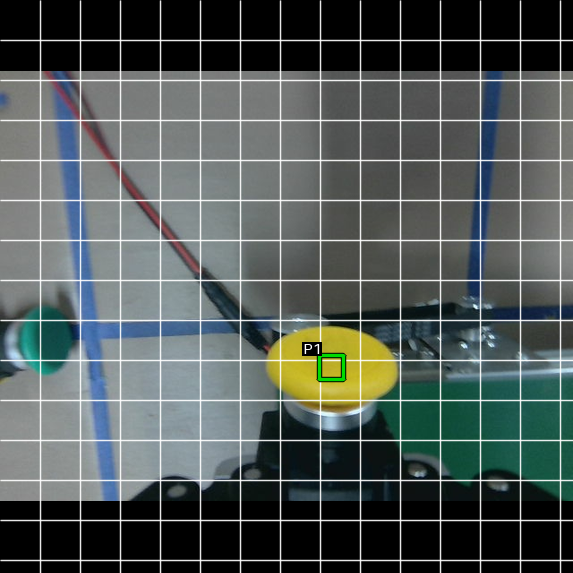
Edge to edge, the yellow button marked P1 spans 0.04 m.
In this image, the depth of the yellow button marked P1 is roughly 0.13 m.
